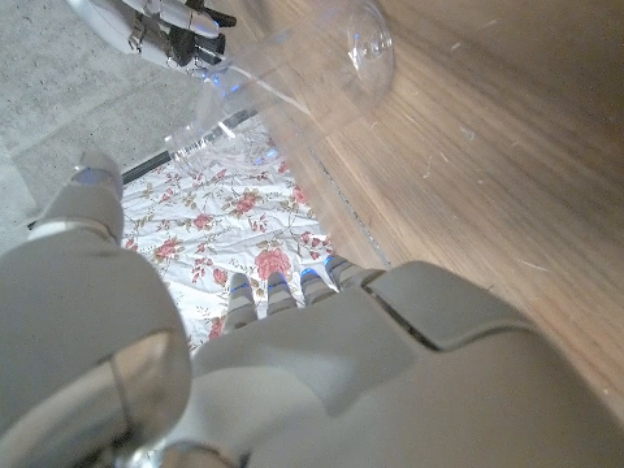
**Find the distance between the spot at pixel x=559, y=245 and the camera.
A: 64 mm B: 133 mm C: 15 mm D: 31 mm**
B

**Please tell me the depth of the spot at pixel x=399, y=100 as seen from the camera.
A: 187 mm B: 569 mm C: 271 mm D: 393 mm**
A

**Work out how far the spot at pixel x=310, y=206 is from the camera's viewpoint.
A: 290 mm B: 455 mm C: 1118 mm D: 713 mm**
D

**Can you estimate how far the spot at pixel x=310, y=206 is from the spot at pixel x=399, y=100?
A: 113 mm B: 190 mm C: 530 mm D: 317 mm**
C

